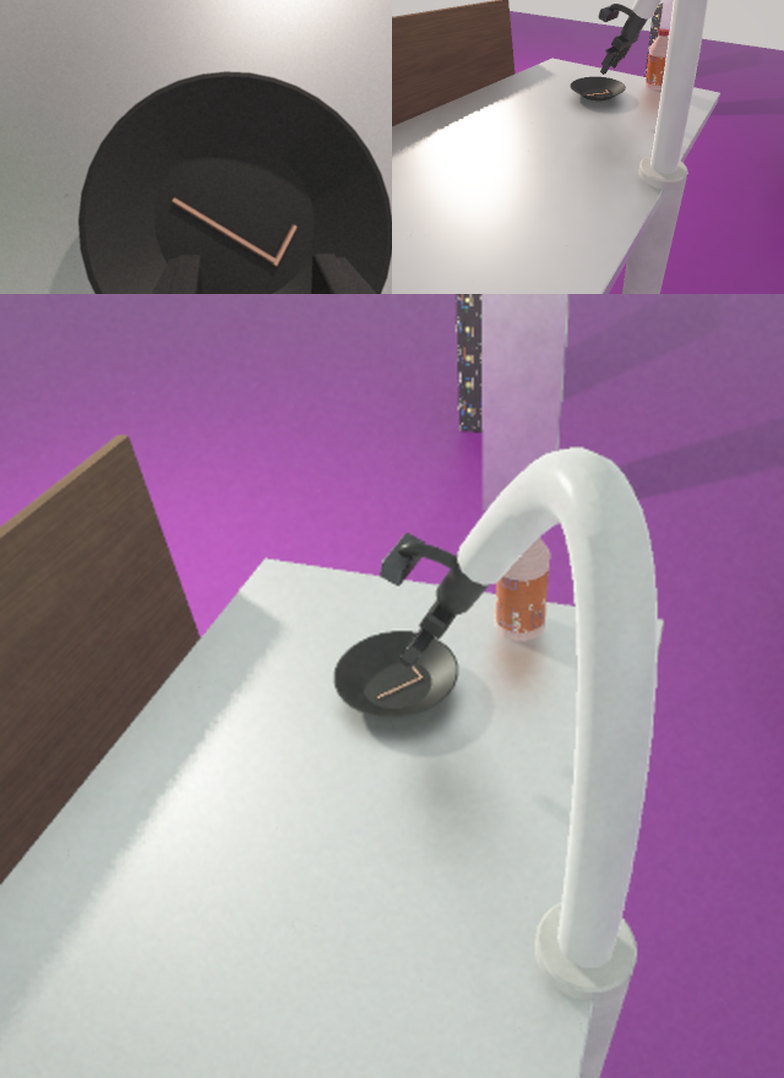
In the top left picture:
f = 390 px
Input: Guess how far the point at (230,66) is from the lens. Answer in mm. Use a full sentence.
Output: The distance from the camera to the point at (230,66) is 256 millimeters.
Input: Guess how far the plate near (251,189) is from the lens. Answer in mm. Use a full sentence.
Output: The distance from the camera to the plate near (251,189) is 222 millimeters.
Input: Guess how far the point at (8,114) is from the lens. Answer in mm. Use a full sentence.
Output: The distance from the camera to the point at (8,114) is 237 millimeters.
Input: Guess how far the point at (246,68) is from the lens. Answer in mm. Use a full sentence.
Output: The distance from the camera to the point at (246,68) is 256 millimeters.
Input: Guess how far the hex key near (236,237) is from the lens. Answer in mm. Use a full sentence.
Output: The distance from the camera to the hex key near (236,237) is 209 millimeters.
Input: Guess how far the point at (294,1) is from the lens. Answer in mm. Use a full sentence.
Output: The distance from the camera to the point at (294,1) is 277 millimeters.
